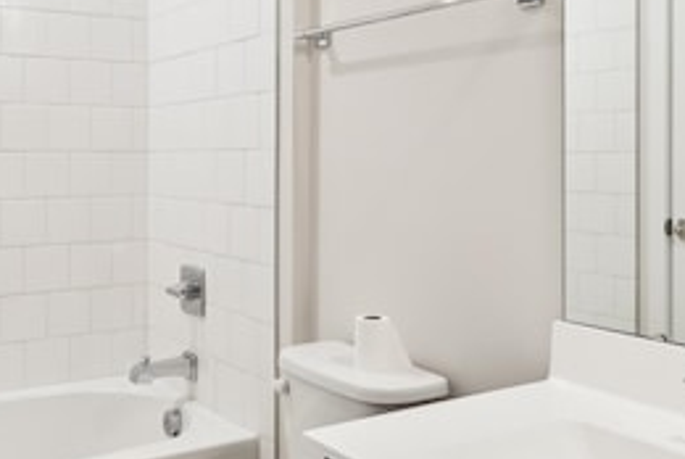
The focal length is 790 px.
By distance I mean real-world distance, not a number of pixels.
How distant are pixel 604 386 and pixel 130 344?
5.90 feet

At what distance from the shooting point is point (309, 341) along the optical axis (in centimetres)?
213

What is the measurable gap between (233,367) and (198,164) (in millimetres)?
642

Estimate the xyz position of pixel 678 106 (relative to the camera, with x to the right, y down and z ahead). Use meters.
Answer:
(0.52, -0.20, 1.38)

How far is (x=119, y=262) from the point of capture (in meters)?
2.74

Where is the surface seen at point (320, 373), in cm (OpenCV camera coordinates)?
(-6, 30, 173)

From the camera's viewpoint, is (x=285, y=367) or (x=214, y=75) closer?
(x=285, y=367)

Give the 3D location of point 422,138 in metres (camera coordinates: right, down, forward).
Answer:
(0.17, -0.20, 1.81)

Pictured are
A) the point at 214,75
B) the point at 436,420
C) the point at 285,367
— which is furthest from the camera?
the point at 214,75

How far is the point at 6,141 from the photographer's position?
8.08ft

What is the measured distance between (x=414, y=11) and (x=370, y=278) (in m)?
0.63

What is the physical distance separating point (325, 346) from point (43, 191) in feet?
3.97

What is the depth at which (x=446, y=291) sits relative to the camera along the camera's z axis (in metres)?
1.78

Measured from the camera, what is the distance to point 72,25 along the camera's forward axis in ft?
8.43

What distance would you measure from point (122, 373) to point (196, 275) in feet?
1.86

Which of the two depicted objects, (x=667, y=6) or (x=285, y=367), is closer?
(x=667, y=6)

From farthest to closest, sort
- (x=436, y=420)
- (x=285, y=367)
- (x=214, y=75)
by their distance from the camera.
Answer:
(x=214, y=75) > (x=285, y=367) > (x=436, y=420)

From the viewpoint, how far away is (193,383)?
8.36 feet

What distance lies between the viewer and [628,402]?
141 centimetres

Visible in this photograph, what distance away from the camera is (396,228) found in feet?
6.20

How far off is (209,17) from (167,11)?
0.30 m

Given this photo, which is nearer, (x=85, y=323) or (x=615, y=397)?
(x=615, y=397)

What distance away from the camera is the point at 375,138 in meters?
1.93
